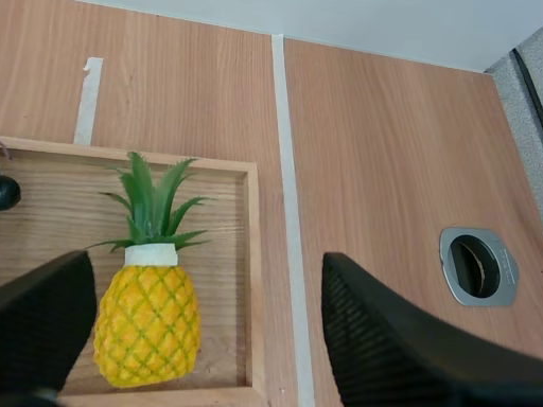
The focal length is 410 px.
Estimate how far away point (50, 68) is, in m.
0.327
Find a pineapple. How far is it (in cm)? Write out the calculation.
Location: (147, 328)
Edges: (145, 384), (153, 186)
Apparent size = √((153 − 145)² + (384 − 186)²) = 198 px
True size ≈ 10.7 cm
Distance = focal length × true size ÷ apparent size = 410 × 10.7 ÷ 198 = 22.2 cm
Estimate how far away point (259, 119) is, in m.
0.364
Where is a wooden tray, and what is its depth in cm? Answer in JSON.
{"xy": [63, 215], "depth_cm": 27.5}
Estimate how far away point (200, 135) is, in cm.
34.0
